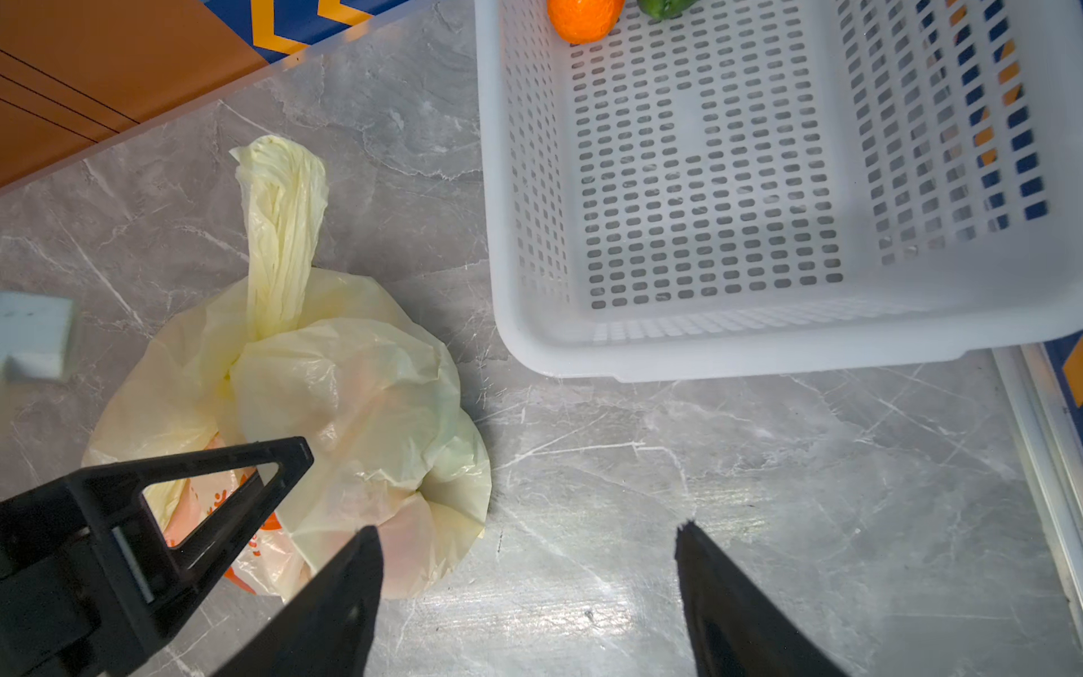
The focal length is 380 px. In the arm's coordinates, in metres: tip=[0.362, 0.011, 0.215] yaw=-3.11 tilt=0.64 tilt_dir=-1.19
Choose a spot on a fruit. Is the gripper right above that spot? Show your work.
Fruit: pixel (584, 26)
Going straight down, the gripper lands at: (592, 433)
Error right in the picture ≈ 0.004 m
Error up in the picture ≈ 0.290 m
Picture right, in the arm's axes = (cos(yaw), sin(yaw)) = (cos(-3.11), sin(-3.11)) = (-1.000, -0.032)
Picture up, in the arm's axes = (-sin(yaw), cos(yaw)) = (0.032, -1.000)
Move = error right · picture right + error up · picture up = 0.004 · (-1.000, -0.032) + 0.290 · (0.032, -1.000) = (0.005, -0.290) m
Target = tip + move = (0.362, 0.011) + (0.005, -0.290) = (0.367, -0.279) m
Length of the move = √(0.005² + (-0.290)²) = 0.290 m
Lined up (within 0.02 m)? 0.290 ≥ 0.02, so no
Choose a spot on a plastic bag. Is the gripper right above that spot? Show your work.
Plastic bag: pixel (302, 354)
Going straight down, the gripper lands at: (592, 433)
Error right in the picture ≈ -0.162 m
Error up in the picture ≈ 0.053 m
Picture right, in the arm's axes = (cos(yaw), sin(yaw)) = (cos(-3.11), sin(-3.11)) = (-1.000, -0.032)
Picture up, in the arm's axes = (-sin(yaw), cos(yaw)) = (0.032, -1.000)
Move = error right · picture right + error up · picture up = -0.162 · (-1.000, -0.032) + 0.053 · (0.032, -1.000) = (0.164, -0.048) m
Target = tip + move = (0.362, 0.011) + (0.164, -0.048) = (0.526, -0.037) m
Length of the move = √(0.164² + (-0.048)²) = 0.171 m
Lined up (within 0.02 m)? 0.171 ≥ 0.02, so no
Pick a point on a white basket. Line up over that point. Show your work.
White basket: pixel (784, 184)
Going straight down, the gripper lands at: (592, 433)
Error right in the picture ≈ 0.140 m
Error up in the picture ≈ 0.167 m
Picture right, in the arm's axes = (cos(yaw), sin(yaw)) = (cos(-3.11), sin(-3.11)) = (-1.000, -0.032)
Picture up, in the arm's axes = (-sin(yaw), cos(yaw)) = (0.032, -1.000)
Move = error right · picture right + error up · picture up = 0.140 · (-1.000, -0.032) + 0.167 · (0.032, -1.000) = (-0.135, -0.171) m
Target = tip + move = (0.362, 0.011) + (-0.135, -0.171) = (0.227, -0.160) m
Length of the move = √((-0.135)² + (-0.171)²) = 0.218 m
Lined up before moving (within 0.02 m)? 0.218 ≥ 0.02, so no
